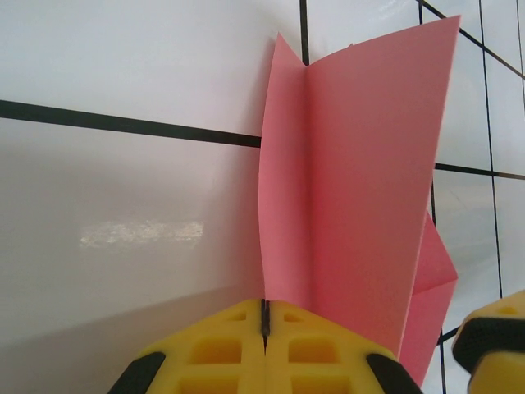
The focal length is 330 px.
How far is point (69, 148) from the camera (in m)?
0.078
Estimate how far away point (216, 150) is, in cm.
10.3
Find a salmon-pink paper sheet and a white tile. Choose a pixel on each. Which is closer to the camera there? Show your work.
Salmon-pink paper sheet: pixel (353, 119), depth: about 10.8 cm
White tile: pixel (463, 194), depth: about 21.4 cm
Comparison: 10.8 < 21.4
Closer: salmon-pink paper sheet
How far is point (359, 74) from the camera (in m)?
0.104
